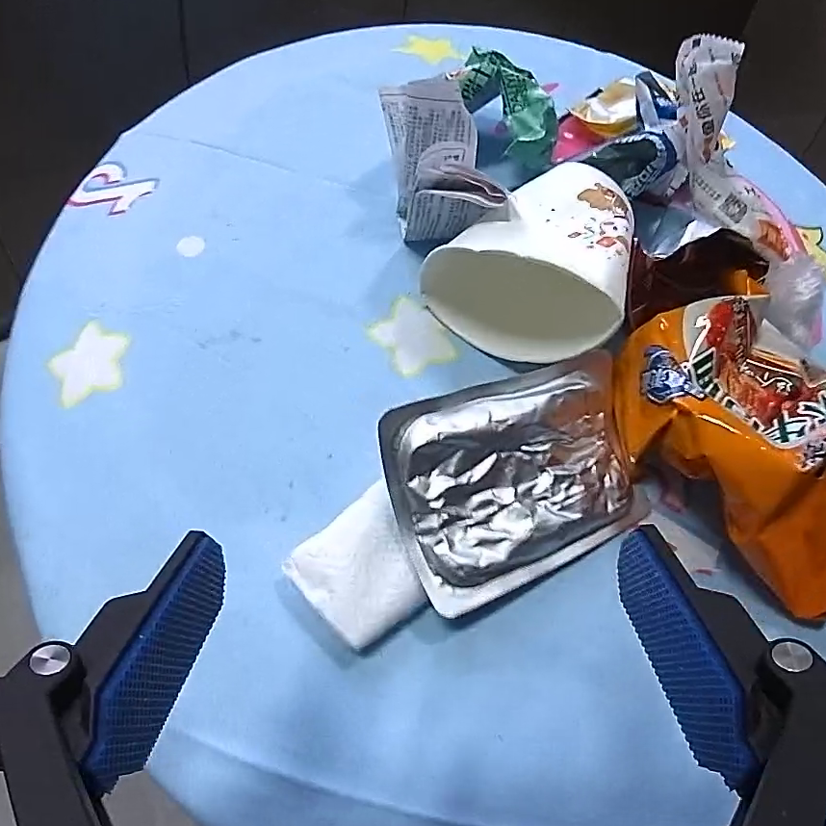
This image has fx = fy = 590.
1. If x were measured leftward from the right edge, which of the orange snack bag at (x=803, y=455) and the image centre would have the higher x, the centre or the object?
the centre
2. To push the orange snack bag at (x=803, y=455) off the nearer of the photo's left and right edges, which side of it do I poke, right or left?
left
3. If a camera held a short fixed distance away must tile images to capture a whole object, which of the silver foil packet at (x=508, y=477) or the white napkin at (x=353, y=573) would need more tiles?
the silver foil packet
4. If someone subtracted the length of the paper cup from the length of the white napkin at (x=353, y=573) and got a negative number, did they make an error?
no
